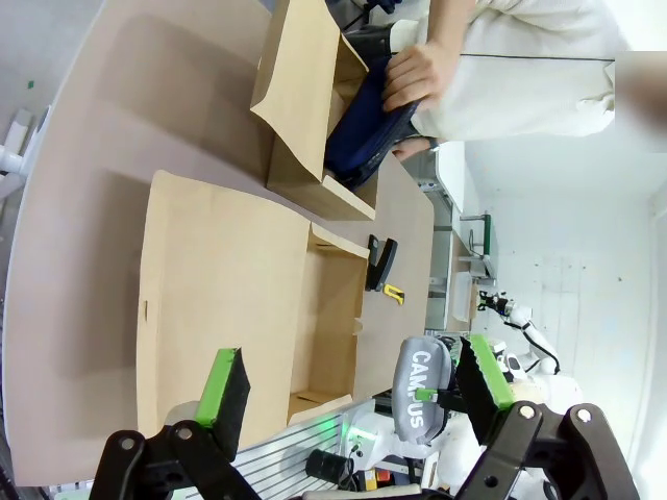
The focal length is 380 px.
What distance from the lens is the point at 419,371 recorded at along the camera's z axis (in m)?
0.653

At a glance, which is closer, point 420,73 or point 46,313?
point 46,313

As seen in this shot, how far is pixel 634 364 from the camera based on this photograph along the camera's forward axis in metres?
2.444

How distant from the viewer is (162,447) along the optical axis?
0.087m

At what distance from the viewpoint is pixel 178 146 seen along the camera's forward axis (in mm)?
362

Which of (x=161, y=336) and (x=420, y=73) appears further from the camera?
(x=420, y=73)

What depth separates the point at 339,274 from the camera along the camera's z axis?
629 mm

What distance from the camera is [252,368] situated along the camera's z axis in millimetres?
350

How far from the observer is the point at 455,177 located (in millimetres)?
1817

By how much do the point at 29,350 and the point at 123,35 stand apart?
0.971 ft

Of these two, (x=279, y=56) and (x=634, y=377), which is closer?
(x=279, y=56)

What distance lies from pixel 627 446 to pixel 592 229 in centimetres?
203.5

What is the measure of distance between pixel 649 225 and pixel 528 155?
141.3 centimetres

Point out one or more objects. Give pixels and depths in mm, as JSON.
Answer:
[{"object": "black stapler", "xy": [380, 264], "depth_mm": 798}, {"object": "yellow utility knife", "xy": [395, 293], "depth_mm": 939}]

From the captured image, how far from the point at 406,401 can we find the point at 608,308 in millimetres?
3108

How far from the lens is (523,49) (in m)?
0.622

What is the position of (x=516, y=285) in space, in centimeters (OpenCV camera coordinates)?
(171.6, 28.5, 325.9)

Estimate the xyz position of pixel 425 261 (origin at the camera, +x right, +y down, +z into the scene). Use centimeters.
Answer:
(29.5, 2.1, 118.4)
